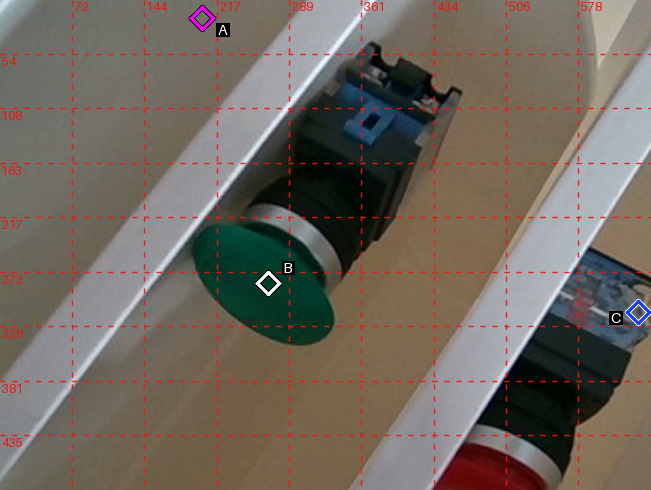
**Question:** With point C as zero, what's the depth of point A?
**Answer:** Around 4.0 cm

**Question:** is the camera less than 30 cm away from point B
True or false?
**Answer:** True

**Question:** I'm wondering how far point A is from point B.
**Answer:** Around 9.7 cm

